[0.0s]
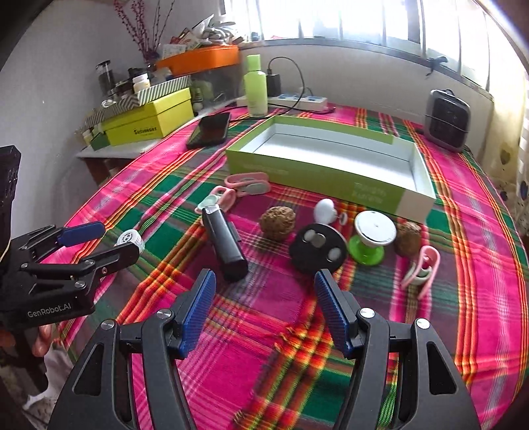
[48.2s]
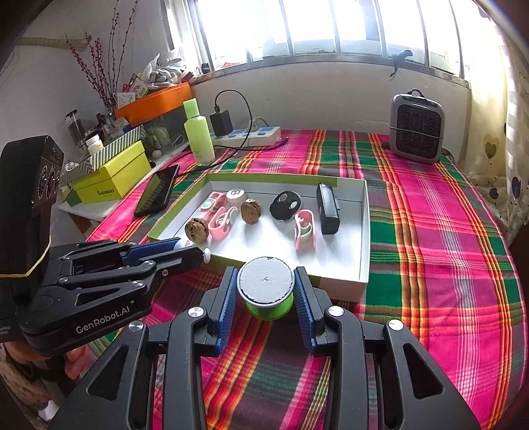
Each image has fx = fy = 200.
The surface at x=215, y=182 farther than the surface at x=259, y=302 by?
21.5 cm

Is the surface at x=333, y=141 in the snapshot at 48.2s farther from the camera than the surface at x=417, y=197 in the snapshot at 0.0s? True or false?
true

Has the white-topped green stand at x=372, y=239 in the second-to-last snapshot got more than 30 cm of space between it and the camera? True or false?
false

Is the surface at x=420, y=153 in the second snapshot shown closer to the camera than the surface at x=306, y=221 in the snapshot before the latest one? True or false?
false

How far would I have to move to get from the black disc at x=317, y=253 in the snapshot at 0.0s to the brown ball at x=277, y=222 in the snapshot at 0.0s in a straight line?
3.9 cm

